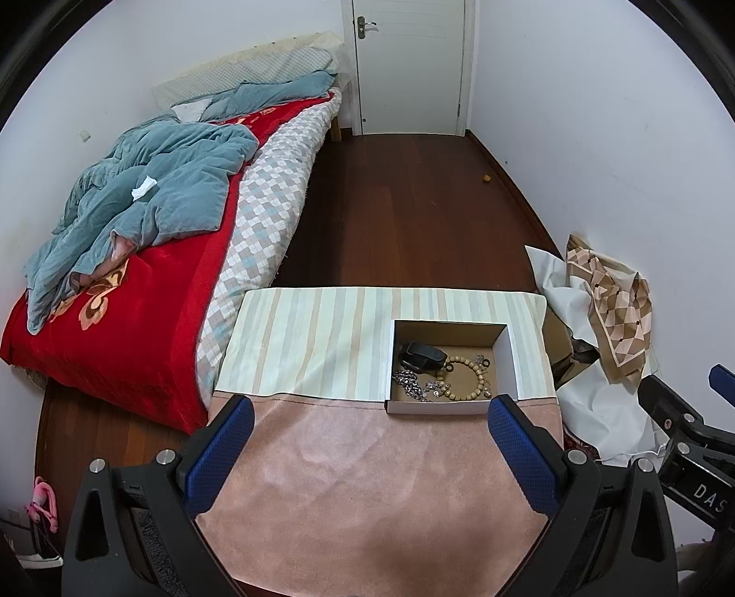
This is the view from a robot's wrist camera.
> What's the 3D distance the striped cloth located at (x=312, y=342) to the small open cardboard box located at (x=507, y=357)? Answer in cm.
31.4 centimetres.
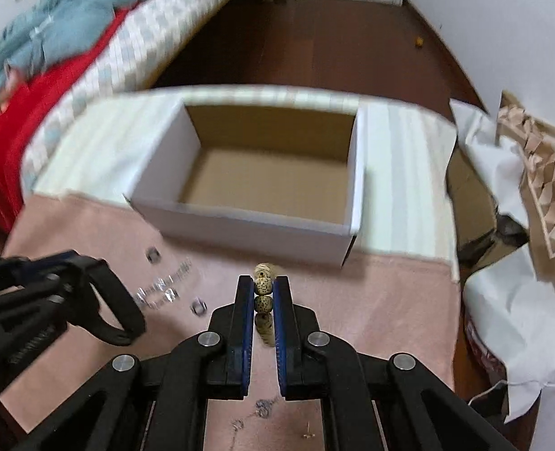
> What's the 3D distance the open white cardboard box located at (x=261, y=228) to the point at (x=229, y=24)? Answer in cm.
182.7 centimetres.
